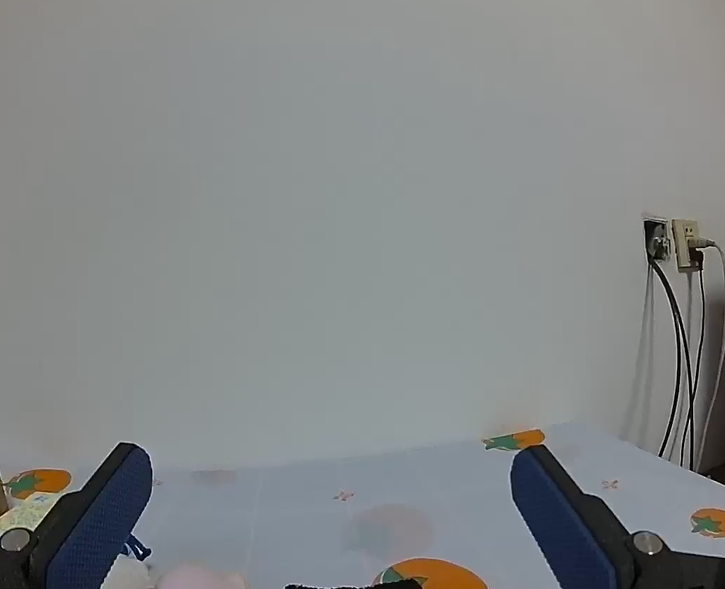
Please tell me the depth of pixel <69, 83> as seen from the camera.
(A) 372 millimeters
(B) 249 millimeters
(A)

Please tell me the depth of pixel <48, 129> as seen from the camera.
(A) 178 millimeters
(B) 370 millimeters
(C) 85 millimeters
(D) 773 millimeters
(B)

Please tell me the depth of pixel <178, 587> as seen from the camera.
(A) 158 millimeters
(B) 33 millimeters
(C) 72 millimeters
(A)

